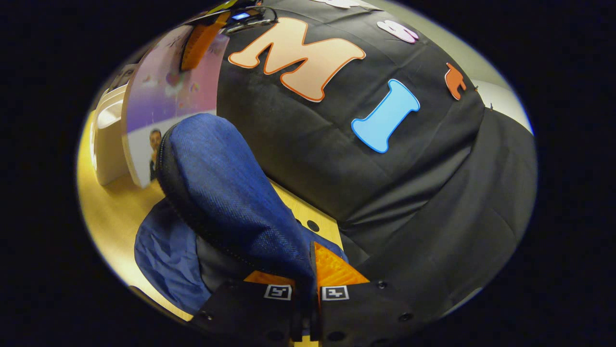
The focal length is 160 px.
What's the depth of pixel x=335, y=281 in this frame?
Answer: 7.7 centimetres
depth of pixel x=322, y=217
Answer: 59.4 centimetres
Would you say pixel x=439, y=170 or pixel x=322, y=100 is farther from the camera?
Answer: Pixel x=439, y=170
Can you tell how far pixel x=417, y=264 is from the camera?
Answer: 44.0 centimetres
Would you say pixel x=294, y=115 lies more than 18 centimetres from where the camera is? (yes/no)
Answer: Yes
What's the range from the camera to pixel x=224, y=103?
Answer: 42.3 centimetres
